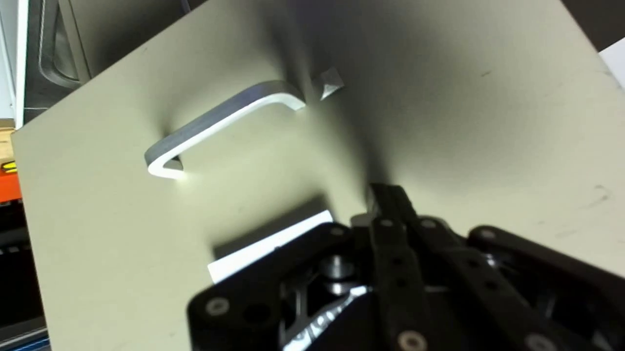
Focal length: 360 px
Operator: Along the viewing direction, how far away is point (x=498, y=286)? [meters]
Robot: 0.088 m
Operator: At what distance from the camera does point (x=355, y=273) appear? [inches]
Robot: 4.9 in
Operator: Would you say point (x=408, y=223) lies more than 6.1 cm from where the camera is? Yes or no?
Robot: yes
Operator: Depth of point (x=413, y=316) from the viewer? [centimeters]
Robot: 7.4 cm
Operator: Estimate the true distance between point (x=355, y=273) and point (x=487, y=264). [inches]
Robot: 1.7 in
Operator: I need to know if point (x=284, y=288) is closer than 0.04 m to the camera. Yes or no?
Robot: no
